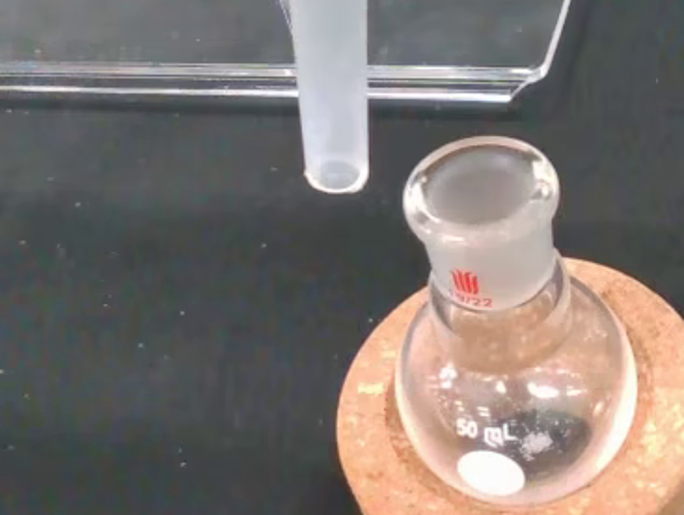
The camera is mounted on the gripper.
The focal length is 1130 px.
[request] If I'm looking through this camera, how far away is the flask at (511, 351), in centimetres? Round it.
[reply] Approx. 21 cm
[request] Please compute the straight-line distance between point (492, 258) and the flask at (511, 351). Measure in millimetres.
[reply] Approx. 26 mm
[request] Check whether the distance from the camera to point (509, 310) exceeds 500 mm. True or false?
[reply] False
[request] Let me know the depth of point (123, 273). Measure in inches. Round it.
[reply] Approx. 13 in
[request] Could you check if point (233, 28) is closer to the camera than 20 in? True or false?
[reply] True
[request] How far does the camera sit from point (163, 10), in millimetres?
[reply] Approx. 422 mm
